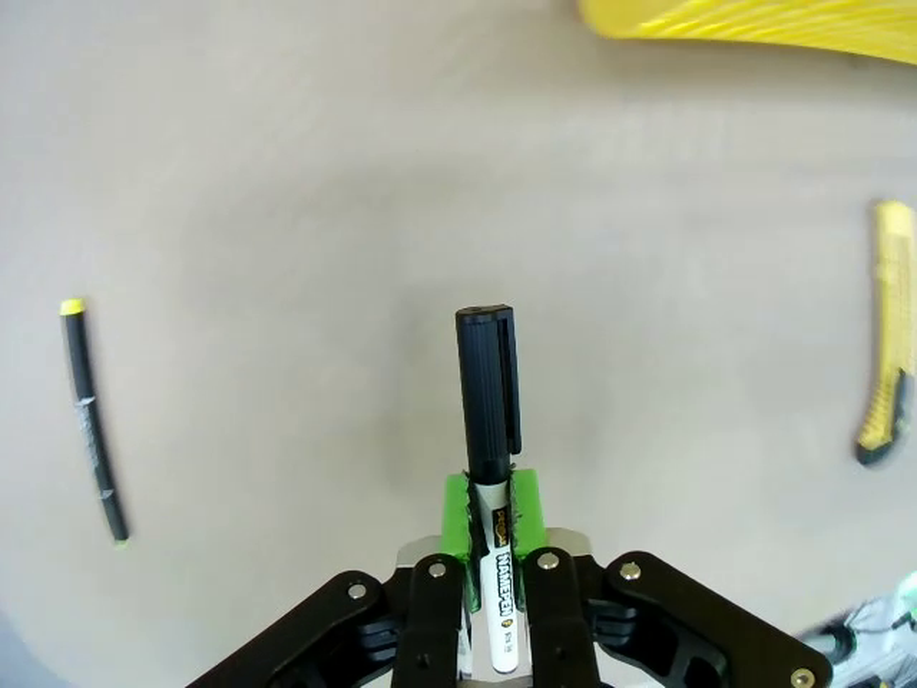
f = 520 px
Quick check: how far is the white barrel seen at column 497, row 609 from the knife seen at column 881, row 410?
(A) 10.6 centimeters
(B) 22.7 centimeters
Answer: (B) 22.7 centimeters
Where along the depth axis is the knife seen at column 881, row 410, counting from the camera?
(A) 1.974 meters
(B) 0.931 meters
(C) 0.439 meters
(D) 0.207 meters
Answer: (D) 0.207 meters
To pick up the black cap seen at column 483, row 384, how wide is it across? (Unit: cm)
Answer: 1.4 centimeters
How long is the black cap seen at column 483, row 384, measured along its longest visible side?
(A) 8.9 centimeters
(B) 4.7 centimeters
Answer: (B) 4.7 centimeters
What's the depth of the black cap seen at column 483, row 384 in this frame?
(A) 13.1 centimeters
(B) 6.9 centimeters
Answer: (A) 13.1 centimeters
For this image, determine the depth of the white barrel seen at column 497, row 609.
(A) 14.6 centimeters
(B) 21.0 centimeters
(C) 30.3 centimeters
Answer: (A) 14.6 centimeters
